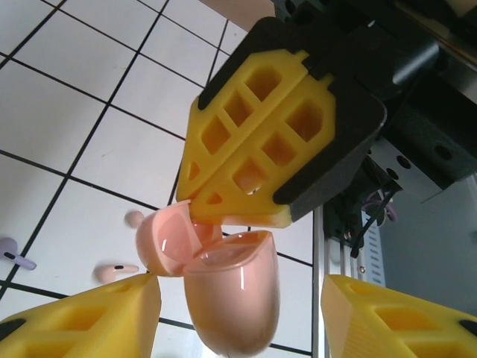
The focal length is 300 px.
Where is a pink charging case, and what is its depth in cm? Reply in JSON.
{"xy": [229, 272], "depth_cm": 7.4}
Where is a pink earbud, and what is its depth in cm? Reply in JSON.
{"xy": [106, 272], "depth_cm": 25.2}
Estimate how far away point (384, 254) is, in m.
0.47
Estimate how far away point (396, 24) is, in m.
0.08
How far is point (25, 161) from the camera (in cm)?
26.4
